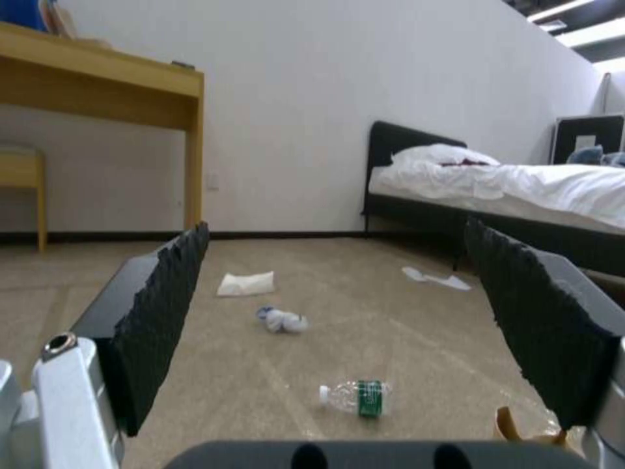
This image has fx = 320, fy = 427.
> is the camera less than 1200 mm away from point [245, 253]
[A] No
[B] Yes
[A]
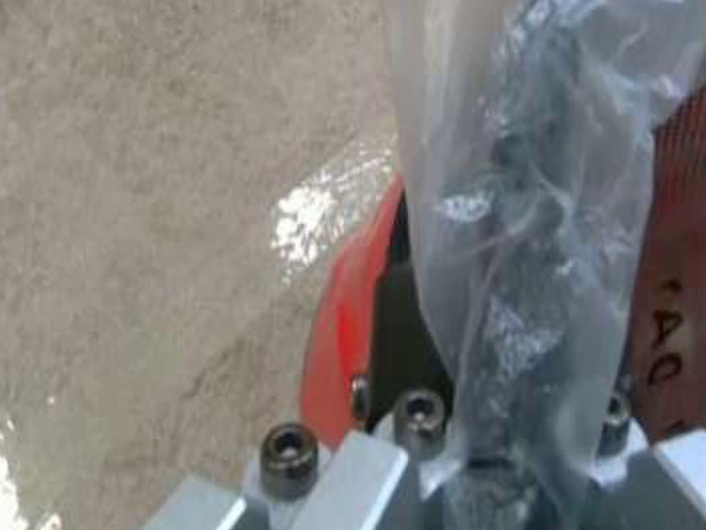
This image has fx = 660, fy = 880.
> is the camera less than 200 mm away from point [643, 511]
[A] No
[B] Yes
[B]
